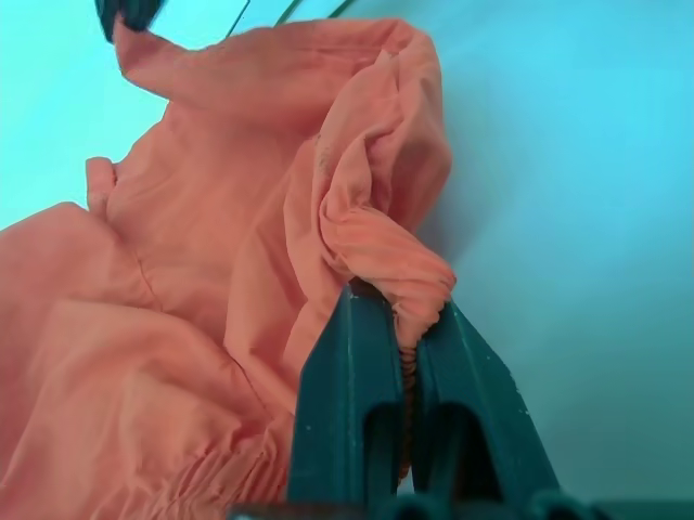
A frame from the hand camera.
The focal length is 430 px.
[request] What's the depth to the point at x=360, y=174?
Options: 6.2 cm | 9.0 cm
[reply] 9.0 cm
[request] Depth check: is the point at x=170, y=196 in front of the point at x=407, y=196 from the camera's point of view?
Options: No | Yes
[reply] No
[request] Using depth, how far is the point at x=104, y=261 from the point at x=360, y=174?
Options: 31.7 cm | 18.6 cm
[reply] 18.6 cm
